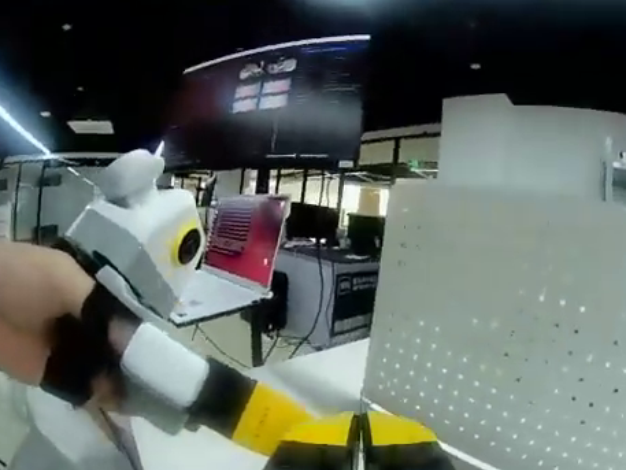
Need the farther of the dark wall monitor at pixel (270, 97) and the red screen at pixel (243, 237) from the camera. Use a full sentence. From the camera's viewpoint, the farther of the dark wall monitor at pixel (270, 97) and the red screen at pixel (243, 237) is the red screen.
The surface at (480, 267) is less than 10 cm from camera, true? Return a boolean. false
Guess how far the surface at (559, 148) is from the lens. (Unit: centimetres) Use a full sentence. The distance between the camera and the surface at (559, 148) comes out to 188.8 cm.
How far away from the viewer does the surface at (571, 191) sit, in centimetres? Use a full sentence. The estimated depth of the surface at (571, 191) from the camera is 179.5 cm.
